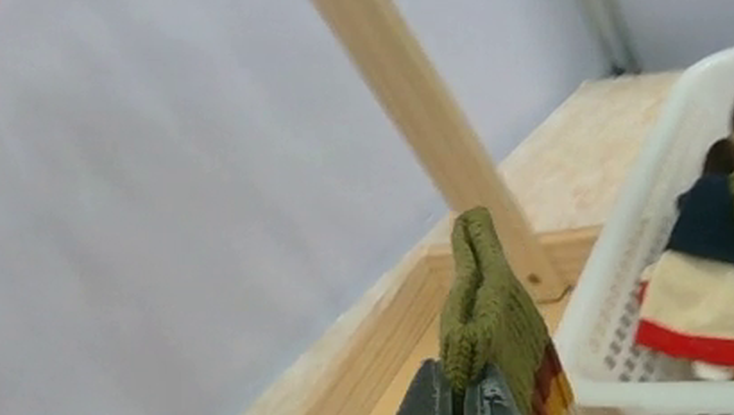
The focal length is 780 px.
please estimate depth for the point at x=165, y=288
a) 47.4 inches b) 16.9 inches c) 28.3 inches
c
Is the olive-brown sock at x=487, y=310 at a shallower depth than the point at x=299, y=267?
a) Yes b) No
a
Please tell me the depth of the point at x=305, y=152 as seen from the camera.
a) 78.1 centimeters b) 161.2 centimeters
a
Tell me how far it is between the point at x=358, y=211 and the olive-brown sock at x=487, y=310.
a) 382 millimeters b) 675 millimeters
b
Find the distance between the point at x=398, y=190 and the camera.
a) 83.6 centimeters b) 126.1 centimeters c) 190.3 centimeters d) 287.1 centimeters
a
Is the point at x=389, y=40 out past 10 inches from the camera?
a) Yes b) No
a
